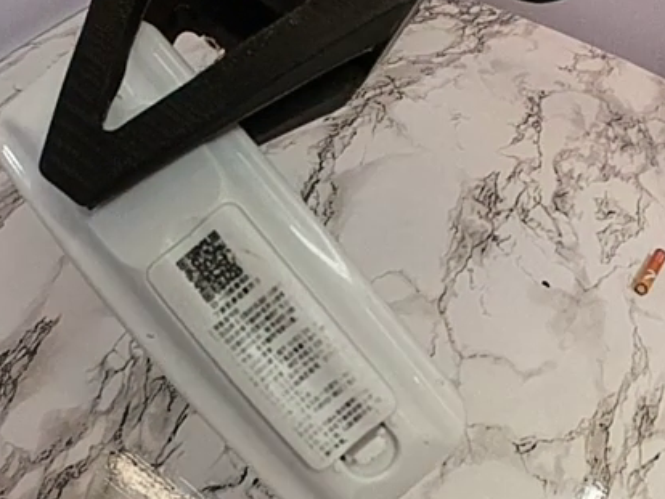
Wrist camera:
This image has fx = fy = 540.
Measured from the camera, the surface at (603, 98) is 0.47m away.
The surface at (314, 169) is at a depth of 0.37m.
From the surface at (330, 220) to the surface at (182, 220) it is 0.23m.
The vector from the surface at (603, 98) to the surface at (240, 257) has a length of 0.48m.
